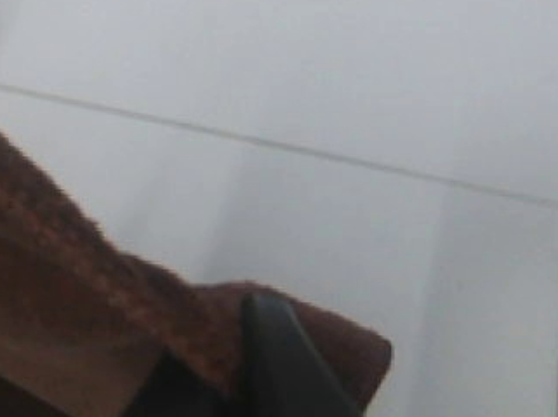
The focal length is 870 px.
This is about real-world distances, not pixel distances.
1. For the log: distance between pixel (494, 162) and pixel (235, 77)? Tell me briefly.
About 8.8 inches apart.
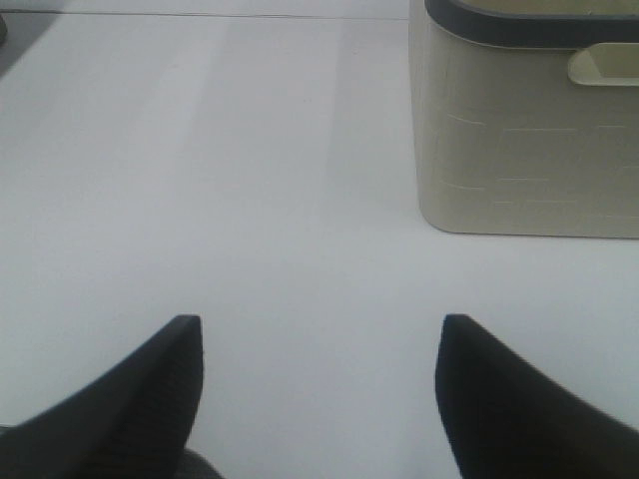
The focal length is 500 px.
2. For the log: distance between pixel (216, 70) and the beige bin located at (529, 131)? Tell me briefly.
About 15.8 inches apart.
